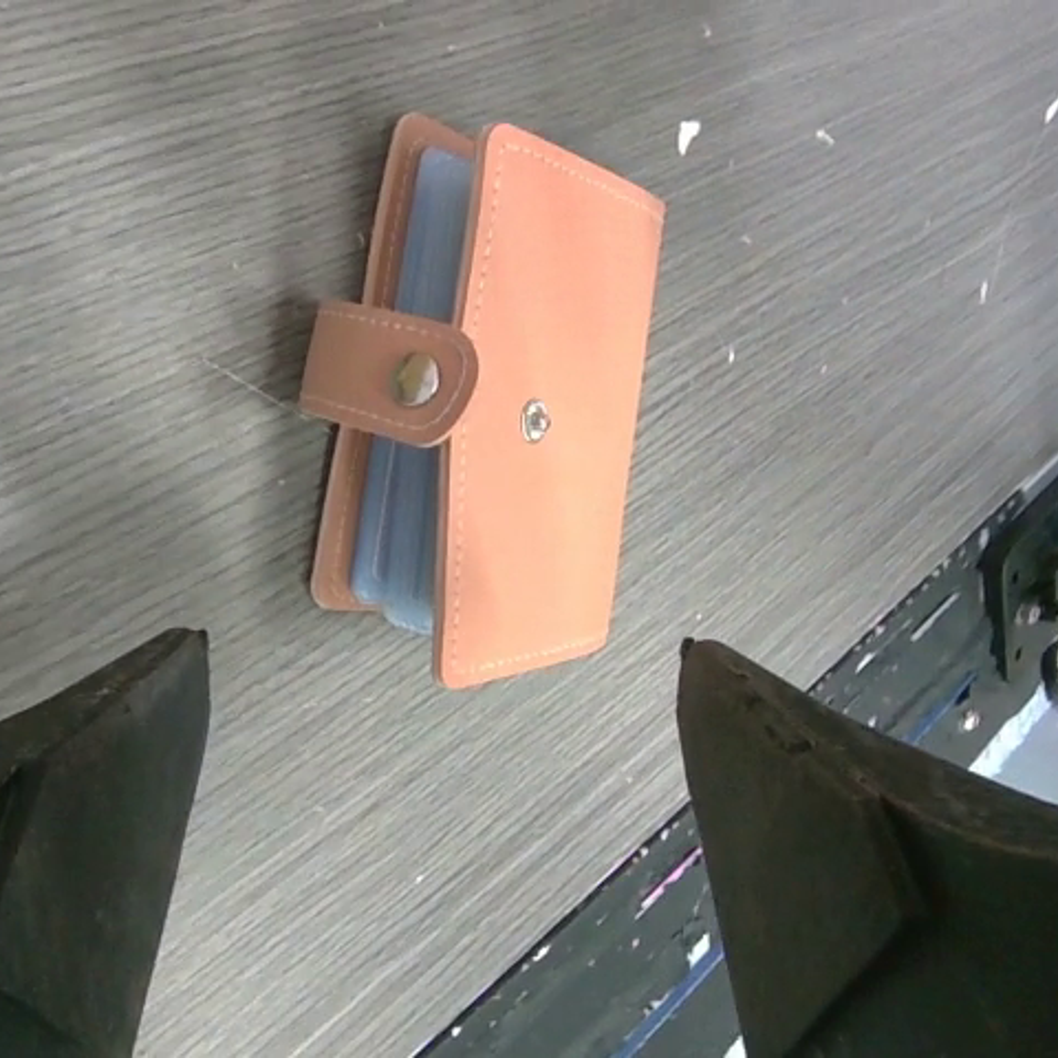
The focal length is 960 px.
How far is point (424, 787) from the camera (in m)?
0.233
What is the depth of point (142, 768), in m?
0.116
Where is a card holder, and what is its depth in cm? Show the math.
Position in the image: (492, 391)
Edge pixels: (434, 671), (506, 126)
Span in the image = √((506 - 434)² + (671 - 126)²) = 550 px
Actual span ≈ 10.0 cm
Distance = focal length · actual span / span in the image = 960 · 10.0 / 550 = 17.5 cm
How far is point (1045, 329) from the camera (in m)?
0.408
